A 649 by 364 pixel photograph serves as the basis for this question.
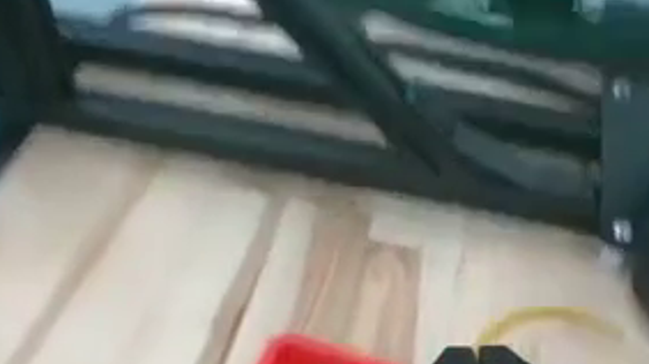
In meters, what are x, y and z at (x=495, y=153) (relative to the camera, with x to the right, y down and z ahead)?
(0.086, -0.014, 0.368)

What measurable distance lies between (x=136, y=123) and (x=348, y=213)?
0.398 ft

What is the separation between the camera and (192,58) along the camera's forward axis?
0.432m

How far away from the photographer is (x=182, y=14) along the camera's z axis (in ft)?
1.552

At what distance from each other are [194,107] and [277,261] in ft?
0.342

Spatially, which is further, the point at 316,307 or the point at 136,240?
the point at 136,240

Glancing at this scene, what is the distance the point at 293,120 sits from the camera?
411mm

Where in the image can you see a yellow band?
[548,321]

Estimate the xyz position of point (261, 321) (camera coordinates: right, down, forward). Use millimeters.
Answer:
(-27, 63, 335)

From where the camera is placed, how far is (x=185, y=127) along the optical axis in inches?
15.83

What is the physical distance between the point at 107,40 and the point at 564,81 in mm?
264

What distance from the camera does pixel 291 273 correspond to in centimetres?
35.3

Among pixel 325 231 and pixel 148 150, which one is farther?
pixel 148 150

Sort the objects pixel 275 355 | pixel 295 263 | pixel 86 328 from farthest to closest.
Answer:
pixel 295 263, pixel 86 328, pixel 275 355

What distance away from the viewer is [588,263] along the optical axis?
35.7 cm

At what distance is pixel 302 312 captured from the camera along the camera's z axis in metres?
0.338

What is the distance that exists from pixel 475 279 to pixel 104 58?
0.779 feet

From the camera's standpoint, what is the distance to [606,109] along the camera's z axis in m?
0.401
